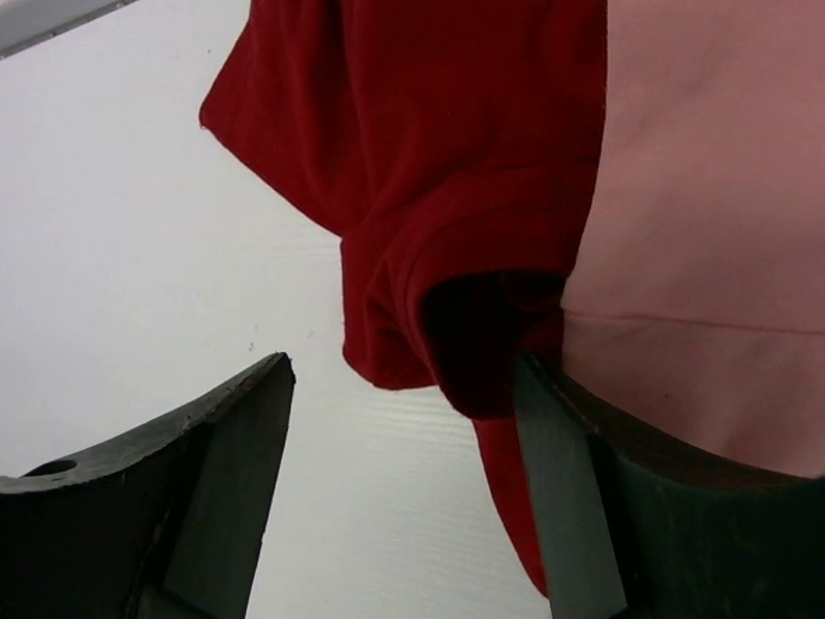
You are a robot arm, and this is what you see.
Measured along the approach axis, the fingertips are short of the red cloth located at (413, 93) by eight centimetres.
